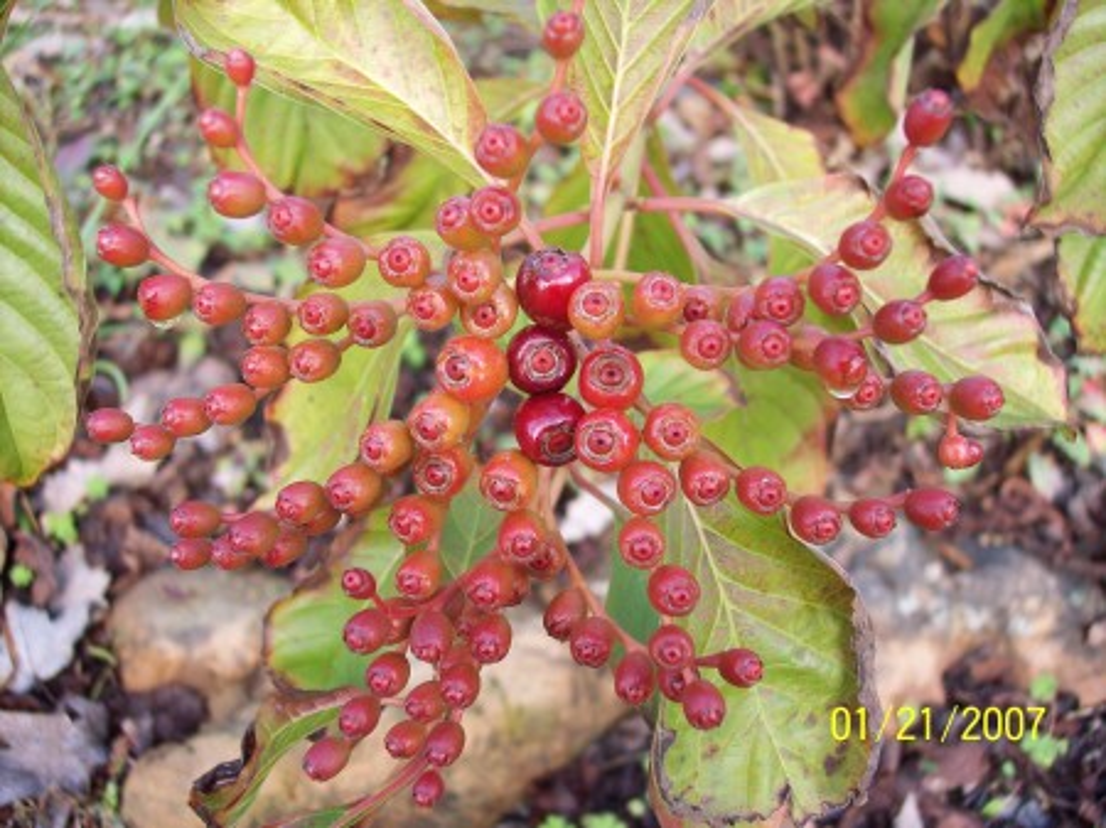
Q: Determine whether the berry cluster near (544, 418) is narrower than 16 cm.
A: yes
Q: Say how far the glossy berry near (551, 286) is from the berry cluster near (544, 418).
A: 1.6 cm
